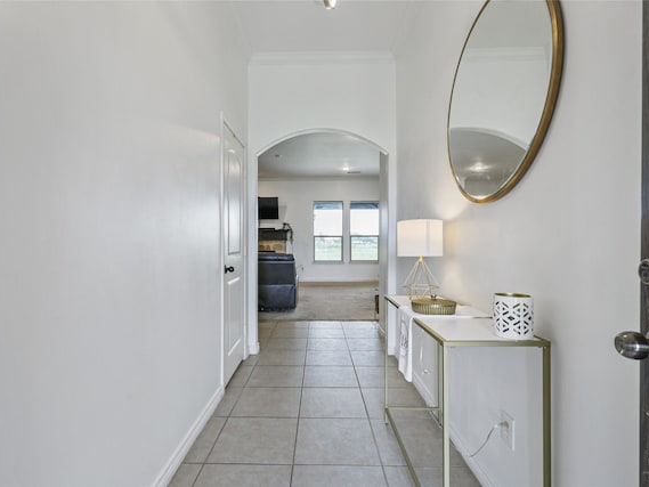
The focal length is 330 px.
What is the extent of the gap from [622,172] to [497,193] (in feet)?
1.86

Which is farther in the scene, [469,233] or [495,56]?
[469,233]

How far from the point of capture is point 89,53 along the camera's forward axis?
1.00m

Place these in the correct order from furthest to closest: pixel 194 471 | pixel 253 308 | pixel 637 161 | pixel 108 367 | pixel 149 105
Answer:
1. pixel 253 308
2. pixel 194 471
3. pixel 149 105
4. pixel 108 367
5. pixel 637 161

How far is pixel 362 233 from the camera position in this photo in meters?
9.21

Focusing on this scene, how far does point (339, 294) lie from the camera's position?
23.4 feet

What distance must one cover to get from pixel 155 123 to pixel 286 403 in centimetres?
195

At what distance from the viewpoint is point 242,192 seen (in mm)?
3168

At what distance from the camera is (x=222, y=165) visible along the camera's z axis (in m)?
2.46

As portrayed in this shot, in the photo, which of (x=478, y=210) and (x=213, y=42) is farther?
(x=213, y=42)

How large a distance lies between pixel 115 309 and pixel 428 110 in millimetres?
2313

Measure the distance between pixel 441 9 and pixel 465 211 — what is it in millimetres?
1452

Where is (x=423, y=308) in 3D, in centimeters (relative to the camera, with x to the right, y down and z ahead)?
(48, 32, 163)

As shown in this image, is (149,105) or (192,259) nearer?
(149,105)

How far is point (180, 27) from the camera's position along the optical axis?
1731mm

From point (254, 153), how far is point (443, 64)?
1931 mm

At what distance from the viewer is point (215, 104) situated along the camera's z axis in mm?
2280

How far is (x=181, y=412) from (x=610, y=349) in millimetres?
1827

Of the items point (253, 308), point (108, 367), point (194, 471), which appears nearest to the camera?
point (108, 367)

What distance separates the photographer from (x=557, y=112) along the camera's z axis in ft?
3.61

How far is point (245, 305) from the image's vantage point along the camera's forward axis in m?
3.25

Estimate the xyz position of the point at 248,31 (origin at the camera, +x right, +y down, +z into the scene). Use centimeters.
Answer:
(-70, -194, 301)

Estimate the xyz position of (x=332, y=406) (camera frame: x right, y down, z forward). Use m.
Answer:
(0.05, 1.13, 2.30)
